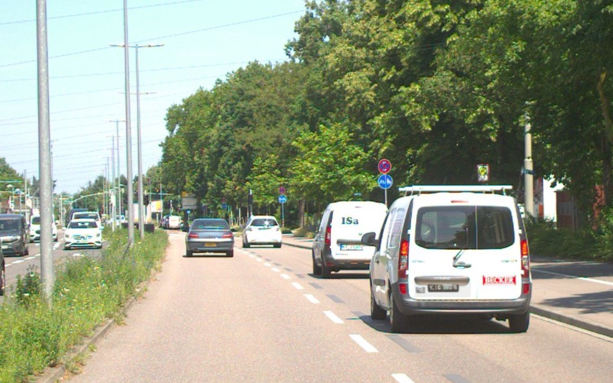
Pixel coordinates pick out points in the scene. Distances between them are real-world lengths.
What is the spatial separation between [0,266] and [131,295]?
4962 mm

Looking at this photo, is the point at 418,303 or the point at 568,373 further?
the point at 418,303

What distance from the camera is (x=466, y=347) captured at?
2139 cm

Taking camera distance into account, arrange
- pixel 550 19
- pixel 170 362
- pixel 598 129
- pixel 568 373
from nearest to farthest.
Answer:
pixel 568 373
pixel 170 362
pixel 550 19
pixel 598 129

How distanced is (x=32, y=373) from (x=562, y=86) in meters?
35.2

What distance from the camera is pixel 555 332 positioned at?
80.7ft

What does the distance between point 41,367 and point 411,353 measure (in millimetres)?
5684

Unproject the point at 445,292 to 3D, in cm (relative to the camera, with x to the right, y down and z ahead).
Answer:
(168, 121, 2279)

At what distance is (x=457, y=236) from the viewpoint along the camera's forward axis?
76.0ft

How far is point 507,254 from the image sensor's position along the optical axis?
74.8 feet

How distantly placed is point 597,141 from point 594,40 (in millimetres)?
13036

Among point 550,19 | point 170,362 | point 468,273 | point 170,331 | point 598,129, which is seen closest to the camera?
point 170,362

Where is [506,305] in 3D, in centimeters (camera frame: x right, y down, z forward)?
(242, 136, 2282)

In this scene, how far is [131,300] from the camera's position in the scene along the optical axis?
93.2 feet

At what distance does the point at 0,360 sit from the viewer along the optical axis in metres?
15.5

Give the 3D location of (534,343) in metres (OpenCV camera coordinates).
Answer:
(2.68, 1.76, 22.15)

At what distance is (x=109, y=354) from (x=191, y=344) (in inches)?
76.1

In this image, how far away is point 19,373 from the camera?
14990mm

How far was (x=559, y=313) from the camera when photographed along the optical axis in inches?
1096

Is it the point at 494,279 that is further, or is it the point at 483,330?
the point at 483,330

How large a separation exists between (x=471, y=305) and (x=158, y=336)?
12.7 ft

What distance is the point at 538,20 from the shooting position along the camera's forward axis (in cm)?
4876

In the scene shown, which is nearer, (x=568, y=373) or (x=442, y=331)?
(x=568, y=373)
